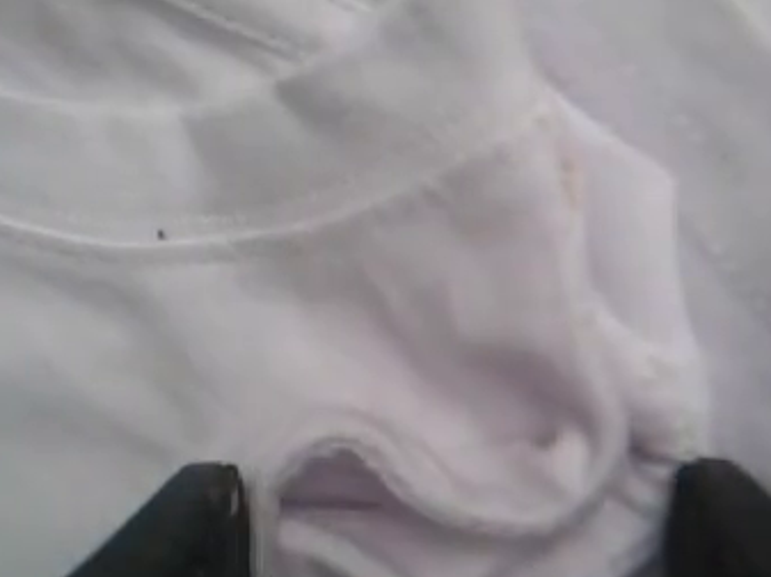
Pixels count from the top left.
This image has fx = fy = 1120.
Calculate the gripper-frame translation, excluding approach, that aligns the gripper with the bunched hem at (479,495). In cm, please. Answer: right 0.1 and up 0.7
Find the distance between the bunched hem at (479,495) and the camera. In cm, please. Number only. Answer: 11.8
